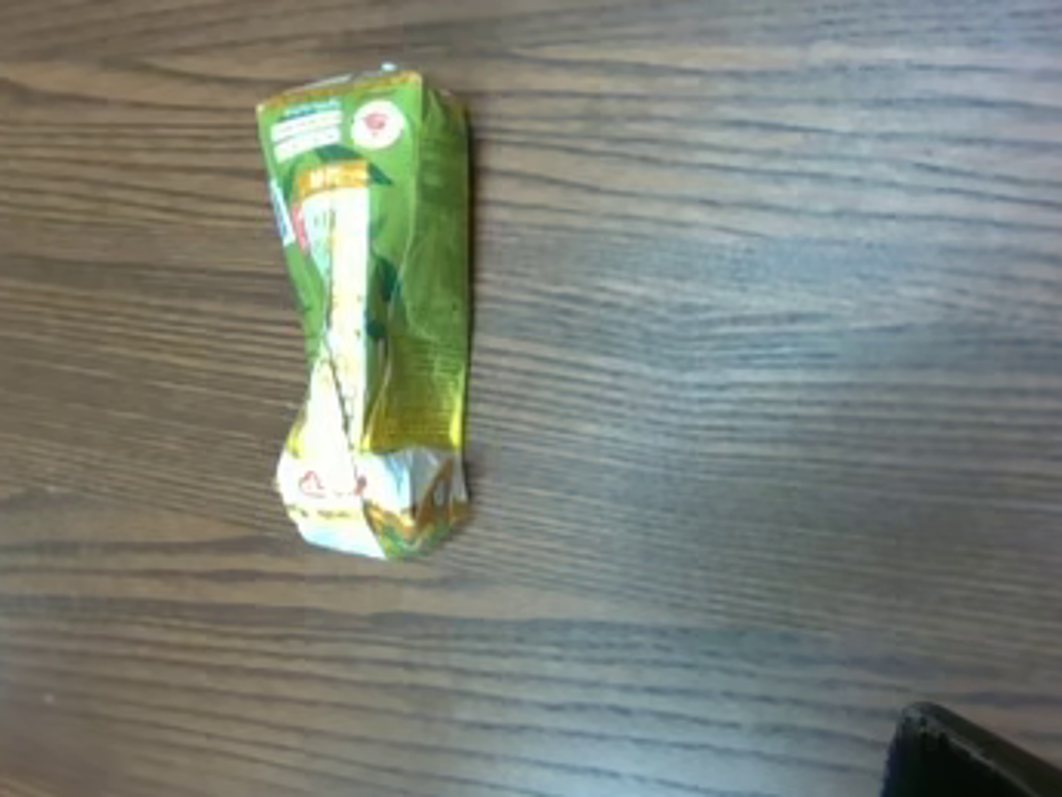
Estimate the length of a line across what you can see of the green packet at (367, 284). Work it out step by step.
Actual span ≈ 13.8 cm
Edge pixels: (361, 75), (375, 555)
Apparent span = √((375 - 361)² + (555 - 75)²) = 480 px
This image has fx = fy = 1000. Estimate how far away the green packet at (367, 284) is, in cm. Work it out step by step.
Distance = focal length × actual span / apparent span = 1000 × 13.8 / 480 = 28.8 cm
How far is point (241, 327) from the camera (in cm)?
34.7
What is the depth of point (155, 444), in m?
0.365
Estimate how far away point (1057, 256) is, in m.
0.250
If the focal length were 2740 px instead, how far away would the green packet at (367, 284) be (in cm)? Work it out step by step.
Distance = focal length × actual span / apparent span = 2740 × 13.8 / 480 = 78.8 cm
